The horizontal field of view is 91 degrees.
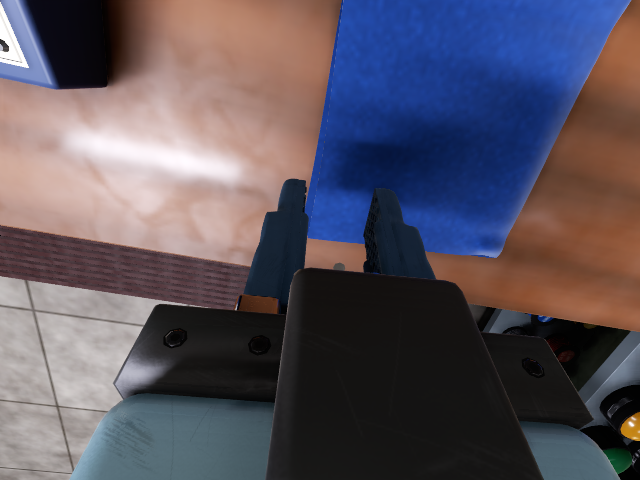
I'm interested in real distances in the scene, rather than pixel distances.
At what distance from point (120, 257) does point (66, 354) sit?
0.611m

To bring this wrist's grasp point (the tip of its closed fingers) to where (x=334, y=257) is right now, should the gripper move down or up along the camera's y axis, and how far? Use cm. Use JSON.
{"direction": "down", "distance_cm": 2.8}

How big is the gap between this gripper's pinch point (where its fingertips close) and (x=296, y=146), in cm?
5.5

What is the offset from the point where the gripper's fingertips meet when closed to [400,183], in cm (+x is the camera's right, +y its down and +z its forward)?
(4.2, -1.9, 4.0)

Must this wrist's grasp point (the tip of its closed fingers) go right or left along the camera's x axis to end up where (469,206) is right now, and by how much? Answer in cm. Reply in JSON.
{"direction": "right", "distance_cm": 8.9}

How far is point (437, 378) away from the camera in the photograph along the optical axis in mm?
42

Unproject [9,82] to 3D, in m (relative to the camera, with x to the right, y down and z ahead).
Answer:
(-0.167, -0.085, 0.169)

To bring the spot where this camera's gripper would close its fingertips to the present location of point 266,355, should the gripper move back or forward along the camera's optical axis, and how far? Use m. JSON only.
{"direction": "back", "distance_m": 0.091}

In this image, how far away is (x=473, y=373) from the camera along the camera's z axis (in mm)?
44

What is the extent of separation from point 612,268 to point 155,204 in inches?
12.83

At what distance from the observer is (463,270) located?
23.0cm

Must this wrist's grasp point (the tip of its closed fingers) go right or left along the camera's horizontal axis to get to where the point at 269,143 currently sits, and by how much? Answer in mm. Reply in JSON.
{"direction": "left", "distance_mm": 38}

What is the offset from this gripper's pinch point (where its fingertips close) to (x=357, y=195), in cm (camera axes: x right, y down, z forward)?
(1.6, -1.2, 4.3)

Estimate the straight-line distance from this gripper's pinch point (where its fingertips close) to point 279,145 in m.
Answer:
0.060

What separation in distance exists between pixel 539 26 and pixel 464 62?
3.8 centimetres

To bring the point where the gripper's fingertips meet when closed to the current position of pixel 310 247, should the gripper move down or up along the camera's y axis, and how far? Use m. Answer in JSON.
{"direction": "down", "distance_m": 0.021}

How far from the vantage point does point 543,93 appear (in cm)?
17.3

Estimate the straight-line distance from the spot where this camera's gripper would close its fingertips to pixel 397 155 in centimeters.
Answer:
6.1

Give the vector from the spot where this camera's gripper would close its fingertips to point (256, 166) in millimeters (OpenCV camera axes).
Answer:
(-47, -29, 35)

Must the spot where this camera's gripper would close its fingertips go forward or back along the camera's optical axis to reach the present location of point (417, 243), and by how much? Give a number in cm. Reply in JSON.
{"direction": "back", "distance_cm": 4.0}
